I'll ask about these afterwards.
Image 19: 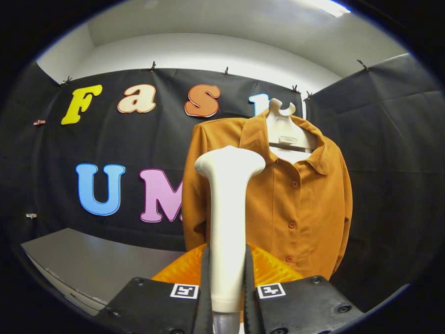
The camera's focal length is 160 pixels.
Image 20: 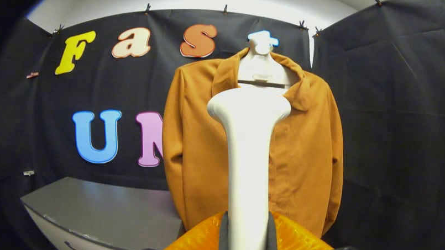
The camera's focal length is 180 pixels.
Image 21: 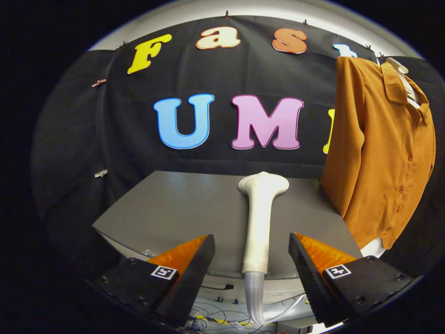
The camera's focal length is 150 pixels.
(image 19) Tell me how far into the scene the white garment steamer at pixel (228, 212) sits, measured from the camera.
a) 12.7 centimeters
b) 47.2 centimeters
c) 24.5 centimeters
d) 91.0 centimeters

a

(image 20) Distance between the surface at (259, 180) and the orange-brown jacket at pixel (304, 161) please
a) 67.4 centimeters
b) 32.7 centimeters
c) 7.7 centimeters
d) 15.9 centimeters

b

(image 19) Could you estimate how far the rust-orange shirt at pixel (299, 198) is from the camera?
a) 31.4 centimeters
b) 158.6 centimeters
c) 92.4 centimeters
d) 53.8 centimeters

a

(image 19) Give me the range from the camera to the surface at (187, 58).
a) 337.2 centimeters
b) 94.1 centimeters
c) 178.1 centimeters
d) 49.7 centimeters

b

